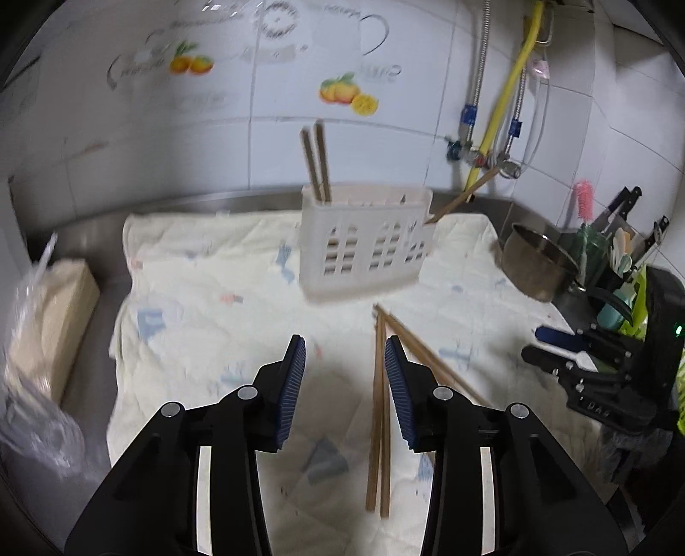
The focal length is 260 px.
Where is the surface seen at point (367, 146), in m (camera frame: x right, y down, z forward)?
(0.039, -0.219, 0.407)

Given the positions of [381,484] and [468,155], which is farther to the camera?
[468,155]

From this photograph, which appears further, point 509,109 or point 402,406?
point 509,109

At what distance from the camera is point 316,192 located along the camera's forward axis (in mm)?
259

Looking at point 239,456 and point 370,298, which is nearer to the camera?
point 239,456

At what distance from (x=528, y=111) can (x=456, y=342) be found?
0.611m

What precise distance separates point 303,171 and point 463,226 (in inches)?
14.31

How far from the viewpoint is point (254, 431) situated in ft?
0.205

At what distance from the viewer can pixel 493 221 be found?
597mm

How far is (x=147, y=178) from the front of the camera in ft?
0.980

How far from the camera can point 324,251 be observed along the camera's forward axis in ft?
1.010

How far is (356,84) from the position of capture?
33.1 cm

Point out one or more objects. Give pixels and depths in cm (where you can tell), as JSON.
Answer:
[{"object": "steel pot", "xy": [539, 265], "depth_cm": 38.7}, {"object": "white slotted utensil caddy", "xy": [364, 248], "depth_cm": 32.4}, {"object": "bagged paper pack", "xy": [46, 324]}, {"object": "cream cloth", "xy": [205, 308], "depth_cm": 31.0}]

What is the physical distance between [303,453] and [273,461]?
2.8cm

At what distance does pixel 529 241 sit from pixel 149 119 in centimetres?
77.6

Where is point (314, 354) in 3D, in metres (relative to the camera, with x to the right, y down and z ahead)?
(-0.035, 0.088, 0.288)

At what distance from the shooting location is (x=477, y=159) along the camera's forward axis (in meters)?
0.407

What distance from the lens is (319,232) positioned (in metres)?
0.290
